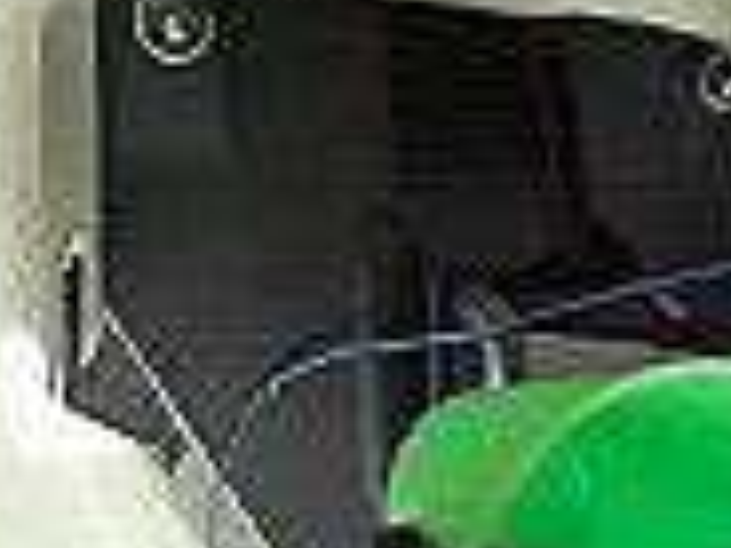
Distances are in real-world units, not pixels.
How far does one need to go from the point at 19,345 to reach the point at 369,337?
0.409m

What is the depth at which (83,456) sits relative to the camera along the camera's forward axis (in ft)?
2.450

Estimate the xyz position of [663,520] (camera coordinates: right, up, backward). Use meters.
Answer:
(0.068, -0.057, -0.176)

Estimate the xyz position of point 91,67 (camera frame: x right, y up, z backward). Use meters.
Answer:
(-0.184, 0.139, -0.464)

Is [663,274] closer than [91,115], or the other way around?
[91,115]

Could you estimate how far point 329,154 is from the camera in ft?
1.736

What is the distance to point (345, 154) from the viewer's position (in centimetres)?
53.4

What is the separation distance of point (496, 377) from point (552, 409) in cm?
33.1

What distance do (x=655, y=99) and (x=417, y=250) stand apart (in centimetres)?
32.5

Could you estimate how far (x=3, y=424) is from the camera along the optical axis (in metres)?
0.712

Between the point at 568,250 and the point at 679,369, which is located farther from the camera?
the point at 568,250

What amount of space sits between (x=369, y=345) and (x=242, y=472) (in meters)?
0.119

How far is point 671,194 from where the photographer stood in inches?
27.47

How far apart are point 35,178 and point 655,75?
2.034 ft

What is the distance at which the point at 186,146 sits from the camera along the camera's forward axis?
0.486 meters

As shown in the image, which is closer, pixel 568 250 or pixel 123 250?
pixel 123 250

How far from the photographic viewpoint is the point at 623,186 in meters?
0.671

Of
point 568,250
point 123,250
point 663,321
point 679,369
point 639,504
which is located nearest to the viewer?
point 679,369

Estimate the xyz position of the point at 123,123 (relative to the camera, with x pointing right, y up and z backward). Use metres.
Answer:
(-0.164, 0.102, -0.469)

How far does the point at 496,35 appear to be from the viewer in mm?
668

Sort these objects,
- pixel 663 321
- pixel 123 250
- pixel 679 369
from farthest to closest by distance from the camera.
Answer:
pixel 663 321 > pixel 123 250 > pixel 679 369

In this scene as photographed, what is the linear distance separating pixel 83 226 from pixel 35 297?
288 mm

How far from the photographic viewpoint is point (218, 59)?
0.501m
